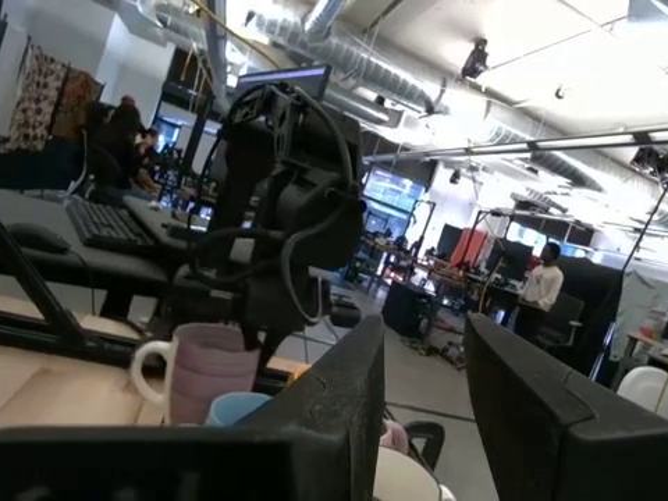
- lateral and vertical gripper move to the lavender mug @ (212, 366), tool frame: 7.2 inches left and 8.1 inches down
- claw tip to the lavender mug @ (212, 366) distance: 15.5 inches
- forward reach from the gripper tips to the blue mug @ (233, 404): 9.4 inches
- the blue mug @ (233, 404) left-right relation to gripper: left
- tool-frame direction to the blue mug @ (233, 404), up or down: down
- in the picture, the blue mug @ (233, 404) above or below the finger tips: below
